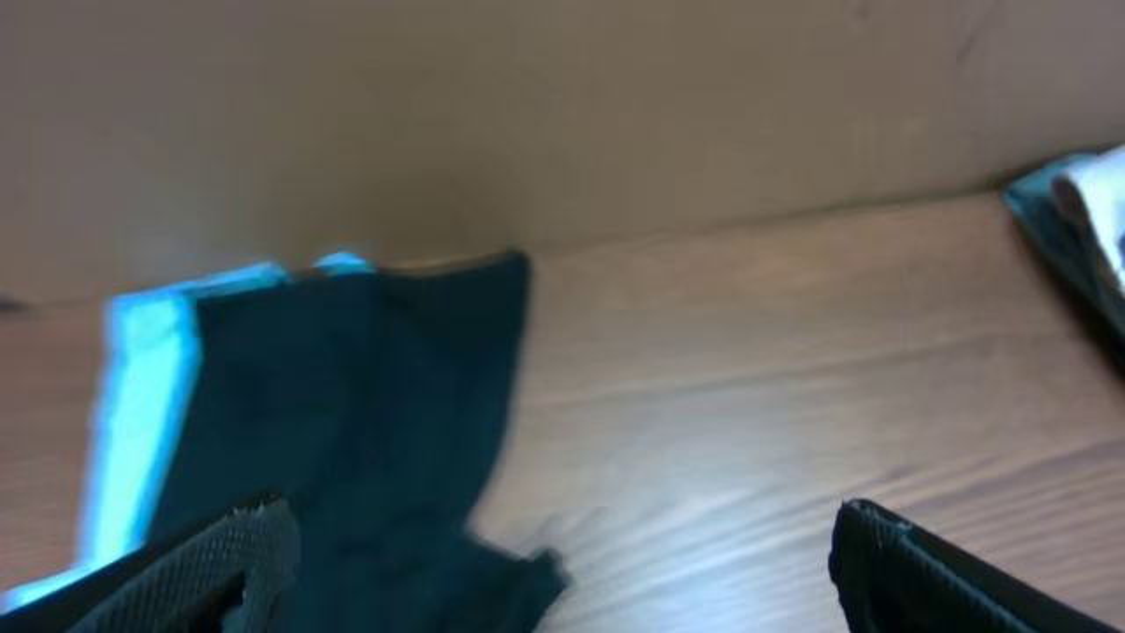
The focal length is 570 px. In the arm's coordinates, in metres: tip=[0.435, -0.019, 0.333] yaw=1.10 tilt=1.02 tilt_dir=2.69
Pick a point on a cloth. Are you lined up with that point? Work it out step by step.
Cloth: pixel (348, 405)
Spot straight below the gripper: below the picture
Offset right in the picture ≈ -0.179 m
Offset up in the picture ≈ 0.158 m
Picture right, in the arm's axes = (cos(yaw), sin(yaw)) = (cos(1.10), sin(1.10)) = (0.454, 0.891)
Picture up, in the arm's axes = (-sin(yaw), cos(yaw)) = (-0.891, 0.454)
Move = offset right × picture right + offset up × picture up = -0.179 × (0.454, 0.891) + 0.158 × (-0.891, 0.454) = (-0.222, -0.088) m
New position = tip + move = (0.435, -0.019) + (-0.222, -0.088) = (0.213, -0.107) m
Distance to move = √((-0.222)² + (-0.088)²) = 0.239 m
Lined up (within 0.02 m)? 0.239 ≥ 0.02, so no
